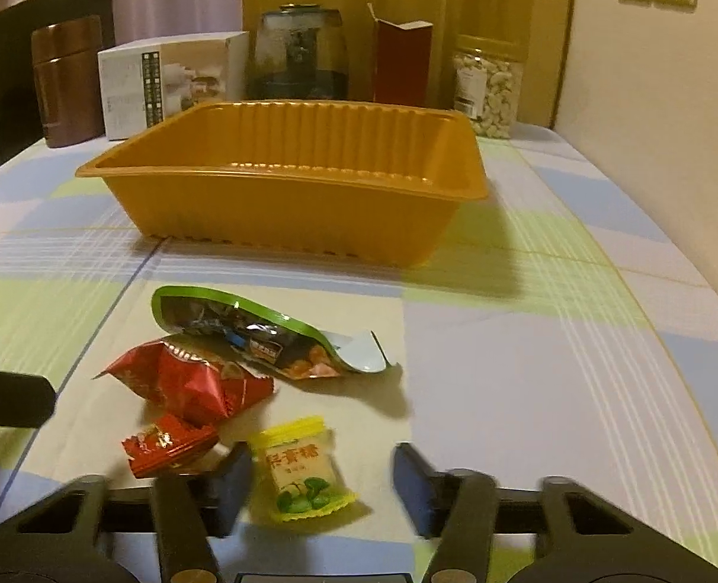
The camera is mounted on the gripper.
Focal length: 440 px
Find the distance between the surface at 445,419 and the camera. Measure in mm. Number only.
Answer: 185
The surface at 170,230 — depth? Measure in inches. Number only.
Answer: 11.7
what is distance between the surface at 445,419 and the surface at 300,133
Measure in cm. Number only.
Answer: 32.0
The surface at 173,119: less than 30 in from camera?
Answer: Yes
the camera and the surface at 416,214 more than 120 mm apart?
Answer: Yes
